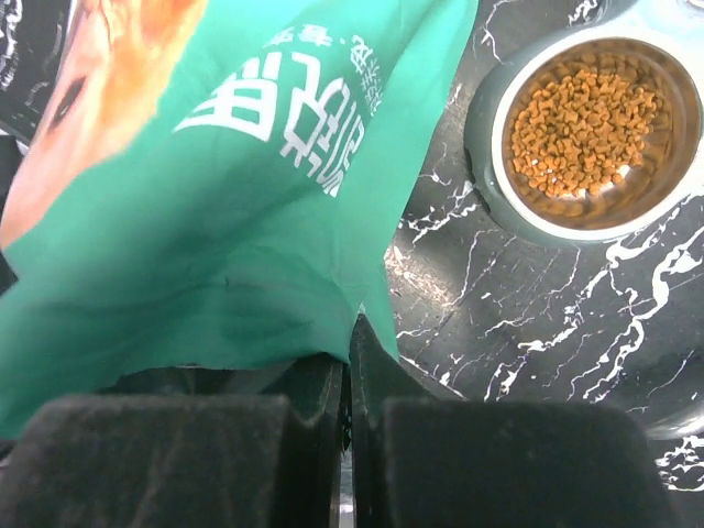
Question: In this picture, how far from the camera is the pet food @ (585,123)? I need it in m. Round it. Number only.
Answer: 0.30

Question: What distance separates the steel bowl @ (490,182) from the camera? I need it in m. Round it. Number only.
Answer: 0.31

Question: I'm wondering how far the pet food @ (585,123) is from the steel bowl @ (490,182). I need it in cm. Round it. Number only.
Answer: 8

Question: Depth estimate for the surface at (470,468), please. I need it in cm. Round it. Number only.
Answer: 3

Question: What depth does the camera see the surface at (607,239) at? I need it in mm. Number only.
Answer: 294

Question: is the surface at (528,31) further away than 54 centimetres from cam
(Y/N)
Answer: N

